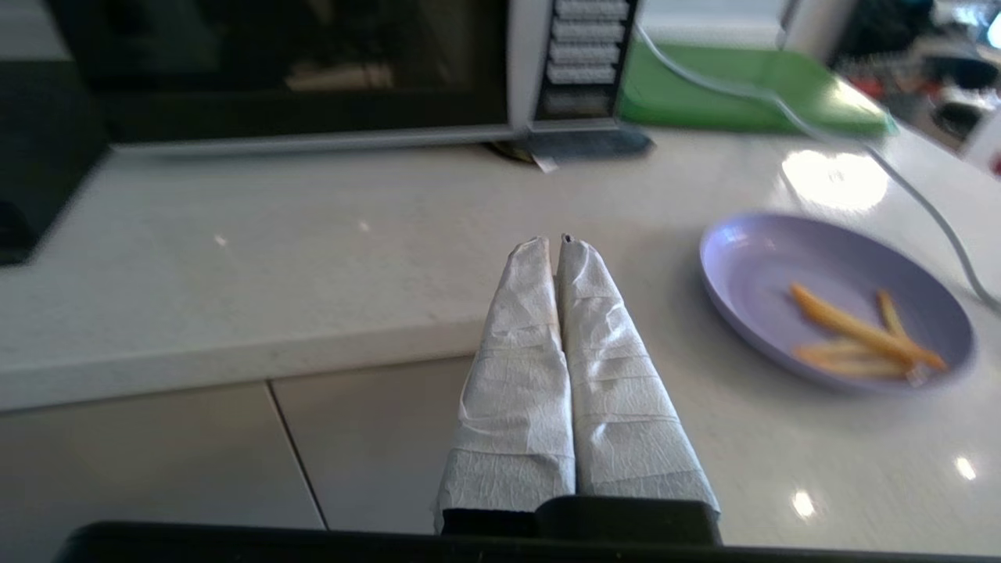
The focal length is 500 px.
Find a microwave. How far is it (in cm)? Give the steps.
Position in the image: (217, 75)
Opposite edges: (81, 75), (621, 75)
Span in pixels = 621 - 81 = 540 px
Real span ~ 47.5 cm
Distance from the camera = focal length * real span / span in pixels = 500 * 47.5 / 540 = 44.0 cm
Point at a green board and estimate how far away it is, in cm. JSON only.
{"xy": [661, 100], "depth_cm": 64.7}
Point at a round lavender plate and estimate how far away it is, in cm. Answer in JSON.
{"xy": [766, 251], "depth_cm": 44.4}
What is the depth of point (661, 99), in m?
0.647
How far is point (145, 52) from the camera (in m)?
0.401
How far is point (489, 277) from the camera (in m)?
0.401
